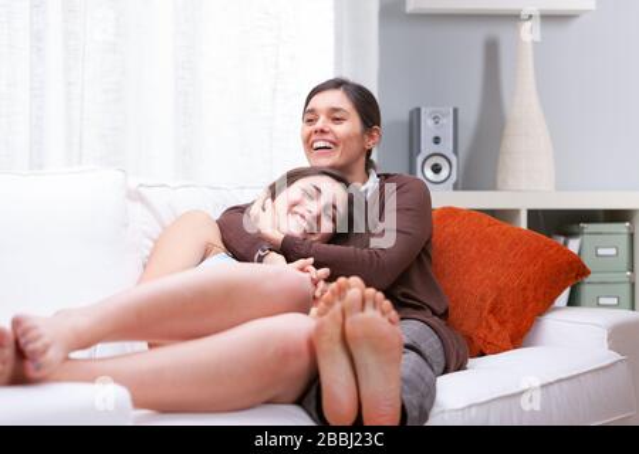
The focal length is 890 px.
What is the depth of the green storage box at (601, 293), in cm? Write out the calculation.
Edges: (570, 291), (634, 294)
Actual size ≈ 22.7 cm
Size in the image = √((634 - 570)² + (294 - 291)²) = 64 px
Depth = focal length · actual size / size in the image = 890 · 22.7 / 64 = 315.7 cm
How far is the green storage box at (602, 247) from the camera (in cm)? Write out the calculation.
Edges: (578, 248), (633, 248)
Actual size ≈ 19.6 cm
Size in the image = 633 - 578 = 55 px
Depth = focal length · actual size / size in the image = 890 · 19.6 / 55 = 317.2 cm
